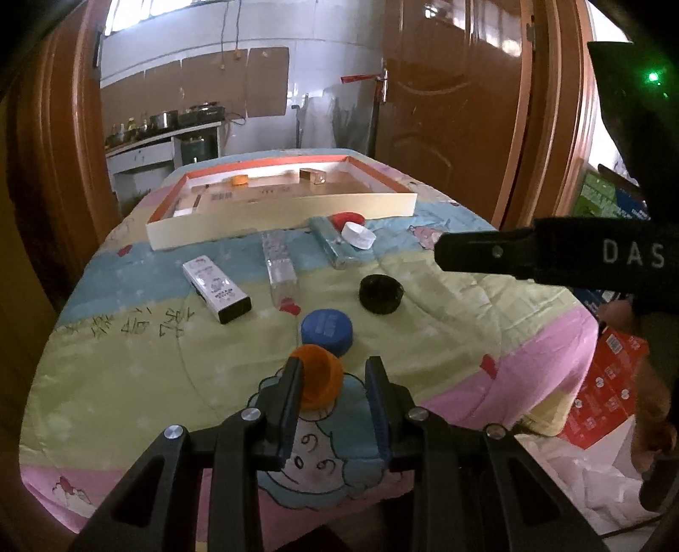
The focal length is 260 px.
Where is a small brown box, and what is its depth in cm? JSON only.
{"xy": [312, 175], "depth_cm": 36.1}
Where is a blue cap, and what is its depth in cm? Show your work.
Location: (327, 332)
Opposite edges: (303, 320), (353, 339)
Size in the image = sqrt((353 - 303)^2 + (339 - 320)^2) = 53 px
True size ≈ 3.0 cm
Depth = focal length * true size / size in the image = 260 * 3.0 / 53 = 14.7 cm
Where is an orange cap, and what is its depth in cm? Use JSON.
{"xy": [319, 376], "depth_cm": 11.9}
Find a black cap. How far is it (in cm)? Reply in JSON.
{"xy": [381, 294], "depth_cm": 16.8}
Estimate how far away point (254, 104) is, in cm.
162.3
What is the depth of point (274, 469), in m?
0.066
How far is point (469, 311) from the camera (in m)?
0.177
